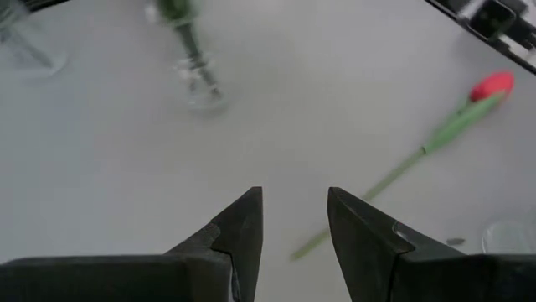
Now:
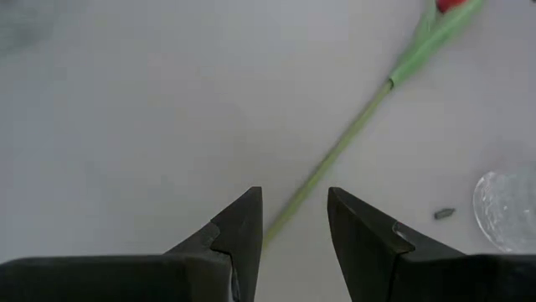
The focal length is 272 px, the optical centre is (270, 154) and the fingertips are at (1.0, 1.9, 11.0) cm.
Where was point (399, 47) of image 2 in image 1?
[434, 125]
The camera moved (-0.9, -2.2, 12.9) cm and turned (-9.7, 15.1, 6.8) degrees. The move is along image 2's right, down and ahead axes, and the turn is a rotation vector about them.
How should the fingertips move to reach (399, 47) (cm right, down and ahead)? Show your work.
In image 1: (434, 125)
Lens distortion: small
With the camera's turn undone = (434, 125) rotated by (9.7, -15.1, -6.8) degrees = (345, 69)
Parallax in x = 345 − 399 = -54 px
Pixels from centre = 345 − 270 = 75 px
Depth = (focal length × move right − pixels from centre × move ahead) ÷ parallax = (272 × (-0.9) − 75 × 12.9) ÷ (-54) = (-244.8 − 967.5) ÷ (-54) = -1212.3 ÷ (-54) = 22.4 cm
Right of the camera = (x − centre x) × depth ÷ focal length = (399 − 270) × 22.4 ÷ 272 = 10.6 cm
Down from the camera = (y − centre y) × depth ÷ focal length = (47 − 154) × 22.4 ÷ 272 = -8.8 cm
From the fingertips = (right, down, depth) − fingertips = (10.6, -8.8, 22.4) − (1.0, 1.9, 11.0) = (9.6, -10.7, 11.4) cm
Between the fingers? no
